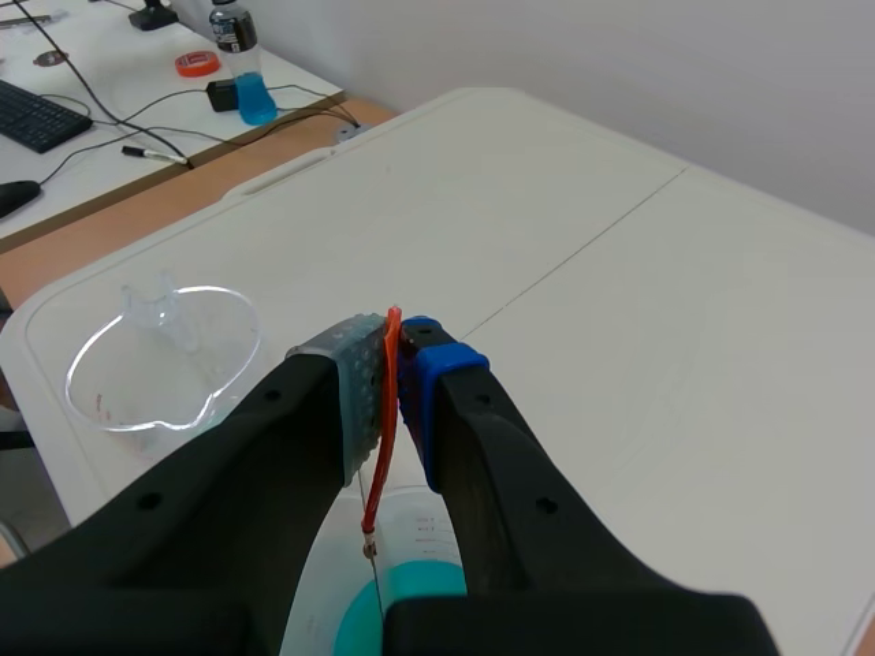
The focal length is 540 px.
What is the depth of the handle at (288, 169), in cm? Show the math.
Physical size ≈ 11.7 cm
Opposite edges: (229, 197), (333, 148)
Apparent size = √((333 - 229)² + (197 - 148)²) = 115 px
Distance from the camera = focal length · physical size / apparent size = 540 · 11.7 / 115 = 54.9 cm
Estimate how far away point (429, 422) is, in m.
0.103
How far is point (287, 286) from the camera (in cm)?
41.8
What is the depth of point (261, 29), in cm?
119.4
